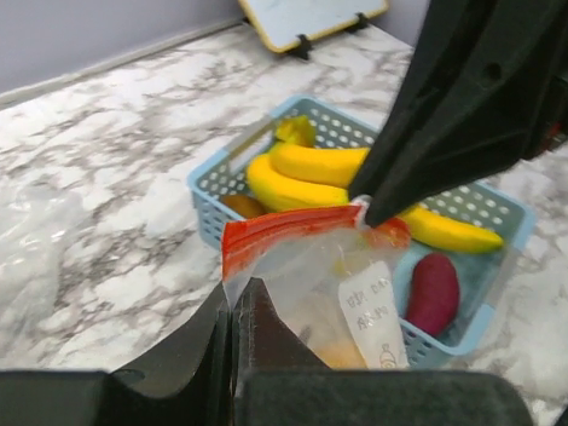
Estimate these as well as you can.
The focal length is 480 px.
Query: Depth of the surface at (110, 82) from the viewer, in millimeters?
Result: about 685 millimeters
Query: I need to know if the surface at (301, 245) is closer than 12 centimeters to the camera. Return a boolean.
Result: false
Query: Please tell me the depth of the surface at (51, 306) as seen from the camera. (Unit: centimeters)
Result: about 43.8 centimeters
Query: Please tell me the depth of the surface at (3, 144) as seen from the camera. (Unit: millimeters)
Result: about 576 millimeters
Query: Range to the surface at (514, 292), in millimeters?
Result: about 522 millimeters
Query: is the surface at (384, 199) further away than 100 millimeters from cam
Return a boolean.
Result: true
